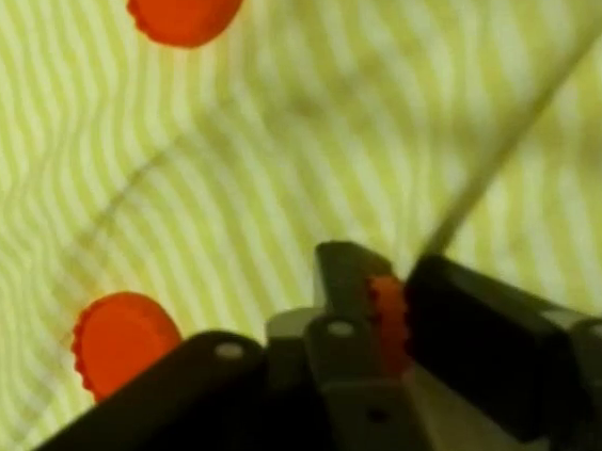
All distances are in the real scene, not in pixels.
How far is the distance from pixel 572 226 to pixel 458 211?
0.81 inches

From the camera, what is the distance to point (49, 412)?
21.9 cm

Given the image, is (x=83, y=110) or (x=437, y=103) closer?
(x=437, y=103)

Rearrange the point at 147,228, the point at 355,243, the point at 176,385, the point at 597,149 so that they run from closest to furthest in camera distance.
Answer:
1. the point at 176,385
2. the point at 597,149
3. the point at 355,243
4. the point at 147,228

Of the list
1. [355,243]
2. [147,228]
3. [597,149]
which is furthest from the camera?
[147,228]

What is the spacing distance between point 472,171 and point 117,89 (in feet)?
0.296

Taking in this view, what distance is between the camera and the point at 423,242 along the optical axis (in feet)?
0.503

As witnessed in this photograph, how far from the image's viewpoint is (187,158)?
18.0 centimetres

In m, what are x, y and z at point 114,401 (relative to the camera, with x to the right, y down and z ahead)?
(-0.026, 0.024, 0.107)

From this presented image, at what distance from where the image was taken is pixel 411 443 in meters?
0.094

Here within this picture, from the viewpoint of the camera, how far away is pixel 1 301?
0.731ft

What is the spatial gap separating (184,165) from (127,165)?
0.70 inches

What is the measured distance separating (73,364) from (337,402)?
0.421 ft

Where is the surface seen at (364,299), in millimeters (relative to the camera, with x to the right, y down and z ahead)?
(11, 13, 142)

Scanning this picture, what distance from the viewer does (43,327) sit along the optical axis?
0.215m

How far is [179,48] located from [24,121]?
2.29 inches

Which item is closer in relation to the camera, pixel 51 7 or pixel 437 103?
pixel 437 103

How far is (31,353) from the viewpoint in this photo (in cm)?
21.9

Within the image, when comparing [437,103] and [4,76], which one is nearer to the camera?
[437,103]

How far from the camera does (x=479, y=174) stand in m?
0.146

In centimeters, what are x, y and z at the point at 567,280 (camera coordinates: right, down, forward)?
(4.6, 1.0, 14.0)

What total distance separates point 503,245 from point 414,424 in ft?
0.189

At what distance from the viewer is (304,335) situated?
13.1cm
